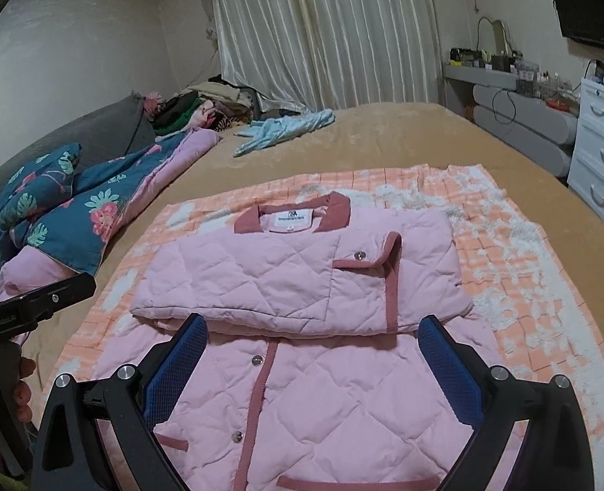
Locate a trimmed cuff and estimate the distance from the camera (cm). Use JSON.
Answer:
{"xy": [372, 264], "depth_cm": 30.1}

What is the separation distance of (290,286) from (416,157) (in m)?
0.596

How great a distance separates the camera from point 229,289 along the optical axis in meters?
0.326

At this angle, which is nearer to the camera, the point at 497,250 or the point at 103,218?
the point at 497,250

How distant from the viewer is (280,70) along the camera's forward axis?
2223 mm

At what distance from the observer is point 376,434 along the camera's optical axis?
18.7cm

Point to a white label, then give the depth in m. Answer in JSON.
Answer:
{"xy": [292, 218], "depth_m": 0.528}

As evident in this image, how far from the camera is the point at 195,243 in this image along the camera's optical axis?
1.476 ft

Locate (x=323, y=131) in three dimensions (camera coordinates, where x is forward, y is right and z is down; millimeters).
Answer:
(1111, 95, -522)

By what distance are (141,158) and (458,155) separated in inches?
54.04

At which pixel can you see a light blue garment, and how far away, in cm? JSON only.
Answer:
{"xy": [289, 132], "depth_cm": 109.2}

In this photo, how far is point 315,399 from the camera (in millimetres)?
233

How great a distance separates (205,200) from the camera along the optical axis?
78.1 centimetres

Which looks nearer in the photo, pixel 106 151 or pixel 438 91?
pixel 106 151

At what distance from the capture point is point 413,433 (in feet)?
0.576

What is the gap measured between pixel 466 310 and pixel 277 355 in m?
0.235

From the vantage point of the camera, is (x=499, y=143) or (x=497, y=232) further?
(x=499, y=143)

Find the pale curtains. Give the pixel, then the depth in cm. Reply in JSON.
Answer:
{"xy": [323, 38], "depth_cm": 197.3}

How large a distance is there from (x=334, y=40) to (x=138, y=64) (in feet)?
6.550

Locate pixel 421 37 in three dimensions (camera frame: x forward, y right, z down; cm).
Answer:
(178.5, 117.4, -209.5)

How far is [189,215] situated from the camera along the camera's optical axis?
2.323 ft
